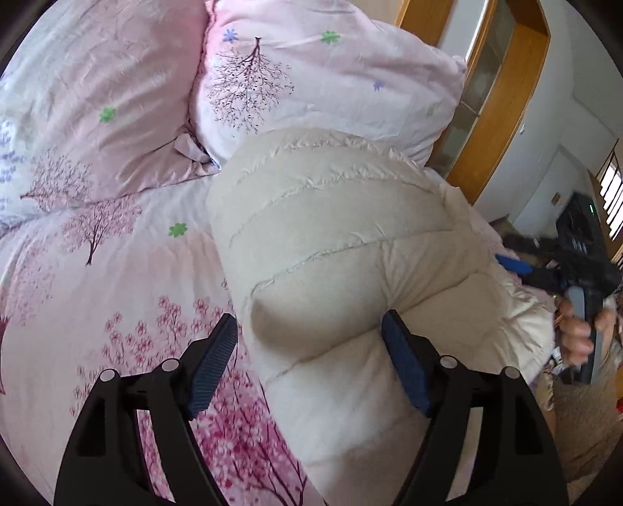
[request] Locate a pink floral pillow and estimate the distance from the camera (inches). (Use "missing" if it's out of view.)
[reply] (327, 78), 11 inches
